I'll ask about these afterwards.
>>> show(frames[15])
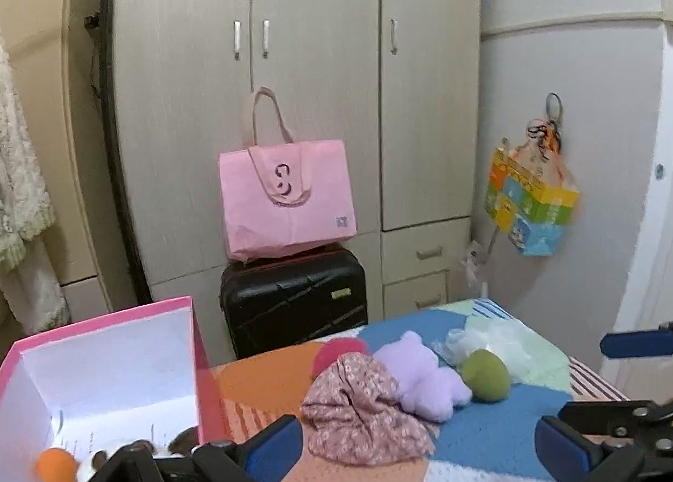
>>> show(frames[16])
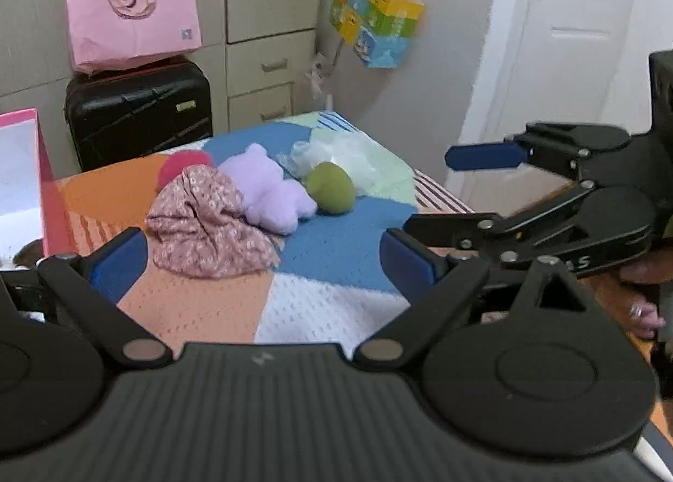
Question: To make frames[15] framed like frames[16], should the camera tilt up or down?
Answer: Down

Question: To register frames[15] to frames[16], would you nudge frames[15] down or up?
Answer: Up

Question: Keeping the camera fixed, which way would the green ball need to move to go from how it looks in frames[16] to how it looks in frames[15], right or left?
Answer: Right

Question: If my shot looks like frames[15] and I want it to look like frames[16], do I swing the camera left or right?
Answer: Right

